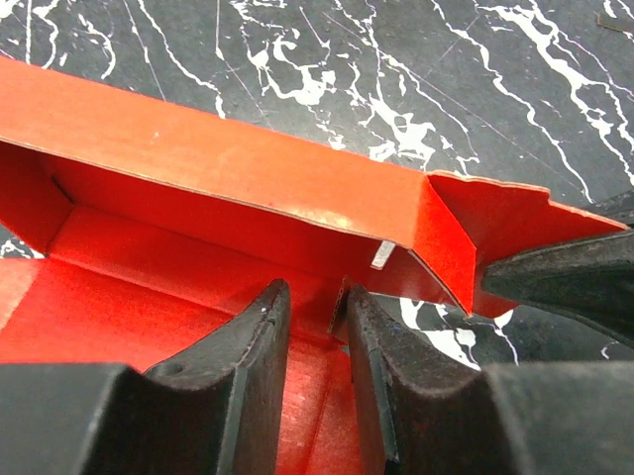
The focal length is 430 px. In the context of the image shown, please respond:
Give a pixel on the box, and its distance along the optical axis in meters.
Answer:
(159, 257), 0.164 meters

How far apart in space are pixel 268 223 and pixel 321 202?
5.0 centimetres

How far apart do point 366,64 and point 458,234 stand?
0.134 metres

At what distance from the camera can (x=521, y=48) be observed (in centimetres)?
22.2

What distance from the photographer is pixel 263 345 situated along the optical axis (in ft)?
0.299

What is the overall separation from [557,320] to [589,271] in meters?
0.080

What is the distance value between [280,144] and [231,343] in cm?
4.5

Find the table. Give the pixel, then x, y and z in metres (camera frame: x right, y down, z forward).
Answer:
(466, 89), at (0.073, -0.073, 0.209)

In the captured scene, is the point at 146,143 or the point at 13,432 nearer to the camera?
the point at 13,432

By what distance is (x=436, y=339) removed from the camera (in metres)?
0.166

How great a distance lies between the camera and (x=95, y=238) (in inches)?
6.47

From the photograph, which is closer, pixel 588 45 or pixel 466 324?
pixel 466 324

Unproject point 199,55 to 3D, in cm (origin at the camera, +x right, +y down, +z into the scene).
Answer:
(-5.6, -8.6, 20.3)

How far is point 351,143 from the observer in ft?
0.634

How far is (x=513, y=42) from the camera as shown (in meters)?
0.223

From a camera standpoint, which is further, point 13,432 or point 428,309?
point 428,309

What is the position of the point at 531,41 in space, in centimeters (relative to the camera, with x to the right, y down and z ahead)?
(11.4, -10.4, 22.4)

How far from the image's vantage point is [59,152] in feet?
0.294

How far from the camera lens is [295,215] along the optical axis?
87mm
